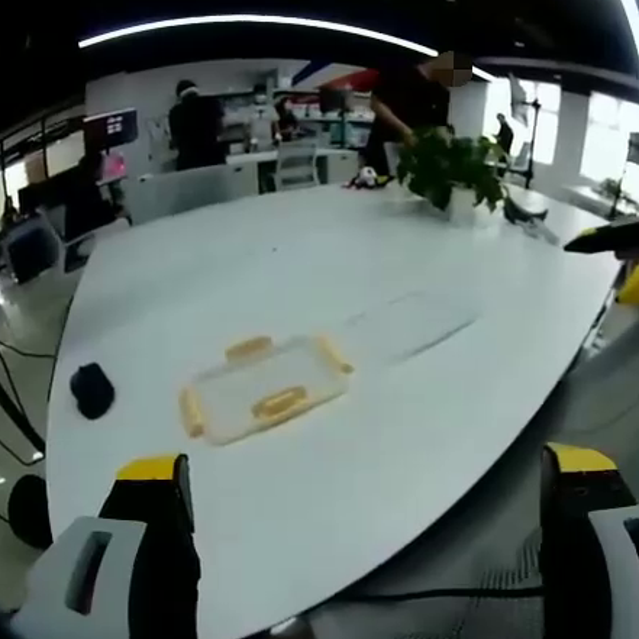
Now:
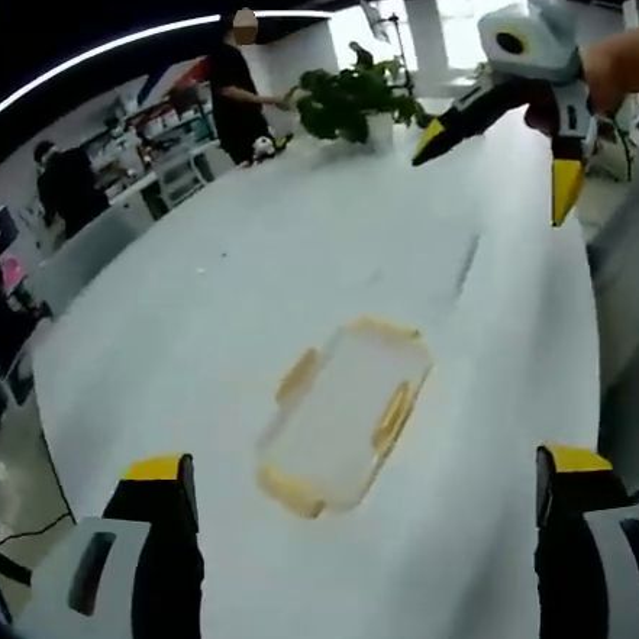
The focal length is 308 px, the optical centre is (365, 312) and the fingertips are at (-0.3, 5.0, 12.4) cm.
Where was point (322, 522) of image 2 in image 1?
[193, 441]
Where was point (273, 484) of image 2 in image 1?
[186, 403]
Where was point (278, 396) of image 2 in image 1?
[228, 353]
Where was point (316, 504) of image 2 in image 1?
[196, 427]
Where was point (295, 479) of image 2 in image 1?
[199, 408]
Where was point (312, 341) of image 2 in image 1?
[274, 332]
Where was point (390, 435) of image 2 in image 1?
[272, 417]
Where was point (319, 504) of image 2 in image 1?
[198, 429]
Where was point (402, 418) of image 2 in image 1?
[288, 412]
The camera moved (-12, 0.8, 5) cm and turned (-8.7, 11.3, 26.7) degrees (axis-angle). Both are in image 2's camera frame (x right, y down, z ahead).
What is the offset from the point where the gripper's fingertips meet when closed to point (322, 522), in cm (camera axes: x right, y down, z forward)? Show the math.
In image 1: (193, 441)
Lens distortion: too large to triangulate
Depth by eye ~ 19.8 cm
Right of the camera ~ -3.4 cm
Down from the camera ~ 16.4 cm
From the fingertips = (right, down, depth) - fingertips = (-3.4, 16.4, 19.8) - (-0.3, 5.0, 12.4) = (-3.1, 11.4, 7.4) cm
Is that point where the fingertips would close? no
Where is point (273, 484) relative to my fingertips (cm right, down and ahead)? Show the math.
In image 1: (186, 403)
Lens distortion: too large to triangulate
Depth by eye ~ 22.5 cm
Right of the camera ~ -7.9 cm
Down from the camera ~ 14.7 cm
From the fingertips = (right, down, depth) - fingertips = (-7.9, 14.7, 22.5) - (-0.3, 5.0, 12.4) = (-7.6, 9.7, 10.1) cm
Is that point where the fingertips would close? no
